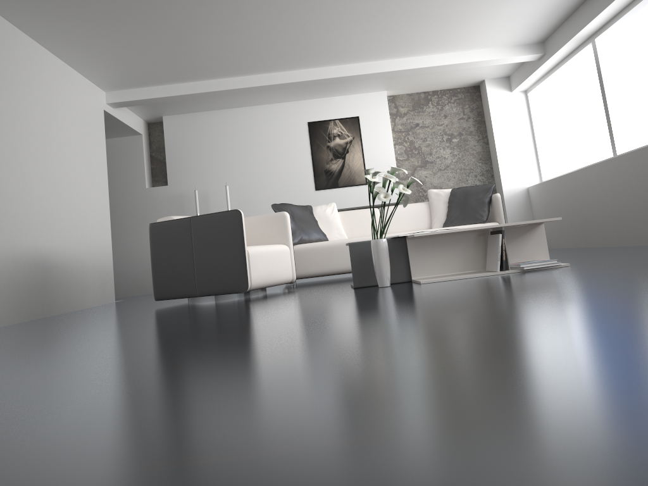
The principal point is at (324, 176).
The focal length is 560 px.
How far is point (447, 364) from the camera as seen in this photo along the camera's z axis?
1.12m

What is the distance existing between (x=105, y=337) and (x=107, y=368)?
3.15ft

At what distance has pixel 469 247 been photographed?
3840mm

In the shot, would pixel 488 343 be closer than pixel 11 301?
Yes

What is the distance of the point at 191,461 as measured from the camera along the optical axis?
0.73 meters

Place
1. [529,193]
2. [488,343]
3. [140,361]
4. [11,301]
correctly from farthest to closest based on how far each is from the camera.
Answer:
[529,193]
[11,301]
[140,361]
[488,343]

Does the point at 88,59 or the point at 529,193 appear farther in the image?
the point at 529,193

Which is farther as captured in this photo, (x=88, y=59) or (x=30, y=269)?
(x=88, y=59)

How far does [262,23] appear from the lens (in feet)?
17.5

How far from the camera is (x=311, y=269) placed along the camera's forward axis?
5307 millimetres

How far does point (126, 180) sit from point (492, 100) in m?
5.37

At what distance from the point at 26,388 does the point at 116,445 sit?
0.74m

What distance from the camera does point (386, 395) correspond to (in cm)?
94

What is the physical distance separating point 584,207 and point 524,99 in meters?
2.33

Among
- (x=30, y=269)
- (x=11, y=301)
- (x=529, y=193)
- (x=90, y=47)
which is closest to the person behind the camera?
(x=11, y=301)

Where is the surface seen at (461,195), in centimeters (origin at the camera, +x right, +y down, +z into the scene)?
(144, 20, 586)

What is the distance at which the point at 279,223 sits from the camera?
187 inches

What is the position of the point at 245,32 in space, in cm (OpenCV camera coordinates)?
(-78, -142, 549)

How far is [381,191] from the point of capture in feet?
11.8

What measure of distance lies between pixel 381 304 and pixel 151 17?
360cm

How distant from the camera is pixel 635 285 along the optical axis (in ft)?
6.89

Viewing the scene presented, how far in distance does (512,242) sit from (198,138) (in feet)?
17.3

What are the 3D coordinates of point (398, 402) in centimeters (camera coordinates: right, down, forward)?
(12, 36, 89)
